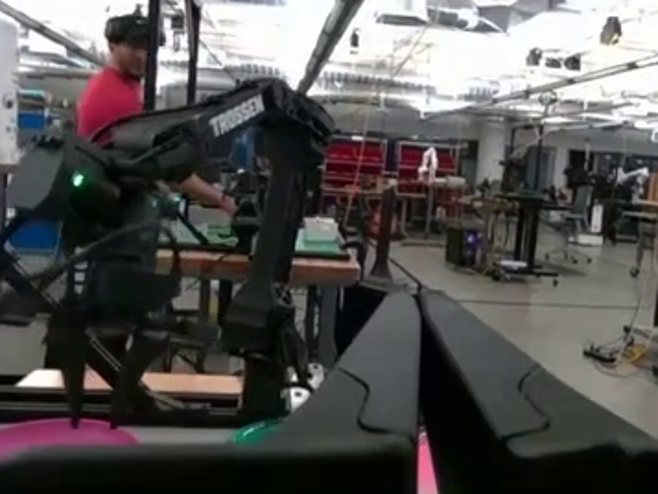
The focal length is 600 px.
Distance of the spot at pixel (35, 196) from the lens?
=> Around 46.6cm
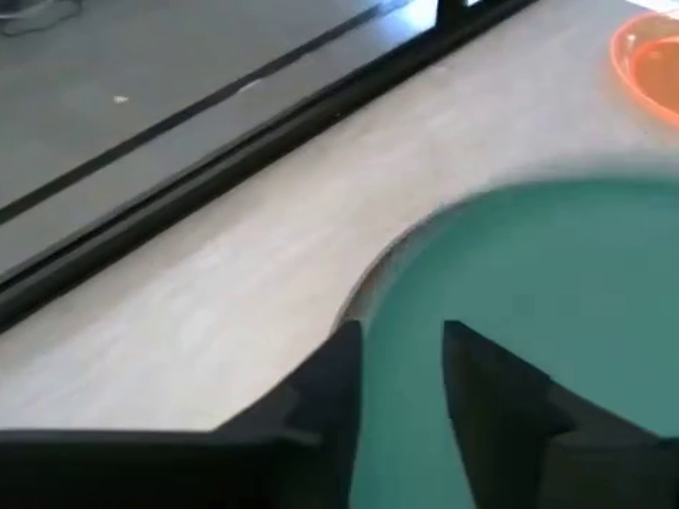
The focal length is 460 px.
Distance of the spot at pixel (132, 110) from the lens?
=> Around 172.5cm
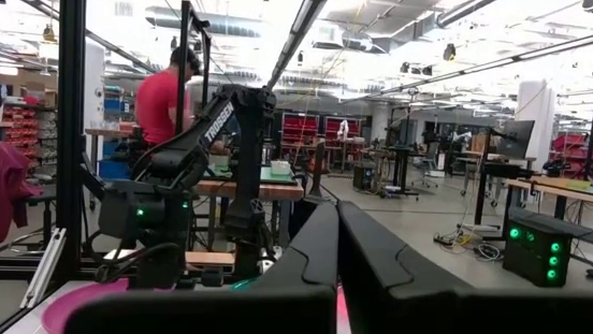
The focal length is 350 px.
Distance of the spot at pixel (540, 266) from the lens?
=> Around 306.1cm
